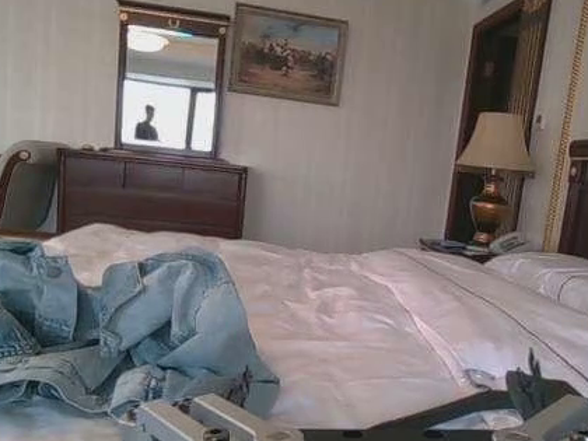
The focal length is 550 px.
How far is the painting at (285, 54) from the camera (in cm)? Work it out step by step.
Actual span ~ 77.4 cm
Opposite edges: (233, 47), (341, 62)
Apparent span = sqrt((341 - 233)**2 + (62 - 47)**2) = 109 px
Depth = focal length * actual span / apparent span = 550 * 77.4 / 109 = 390.6 cm
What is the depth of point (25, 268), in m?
0.744
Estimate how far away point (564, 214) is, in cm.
254.3
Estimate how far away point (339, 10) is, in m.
3.930
